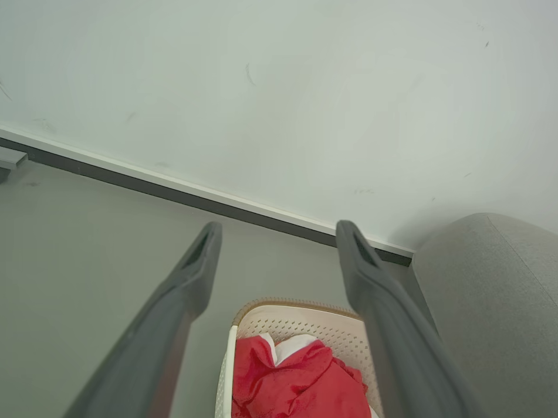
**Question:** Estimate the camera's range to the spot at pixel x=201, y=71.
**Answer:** About 55.0 centimeters

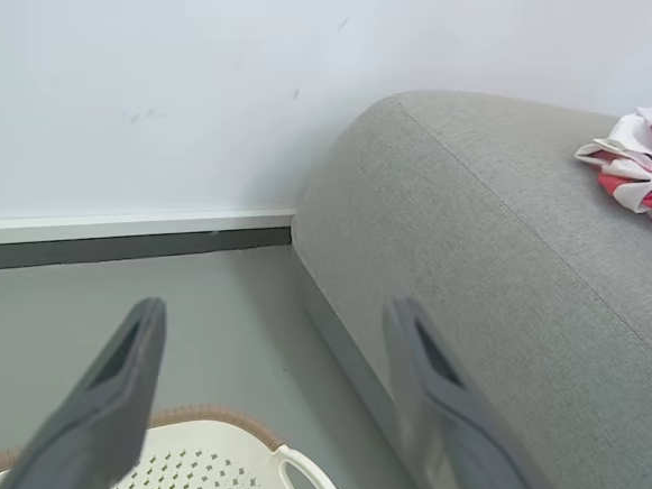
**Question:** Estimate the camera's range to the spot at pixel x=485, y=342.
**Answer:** About 48.0 centimeters

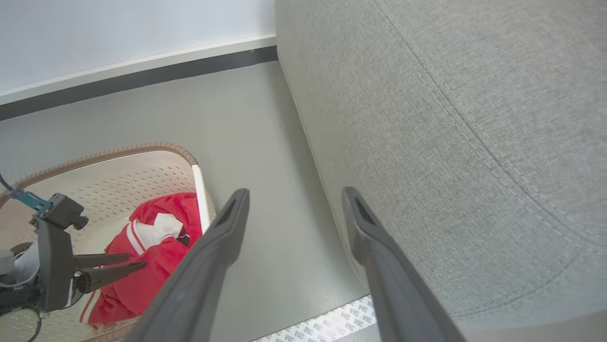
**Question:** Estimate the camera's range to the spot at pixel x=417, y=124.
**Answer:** About 16.0 centimeters

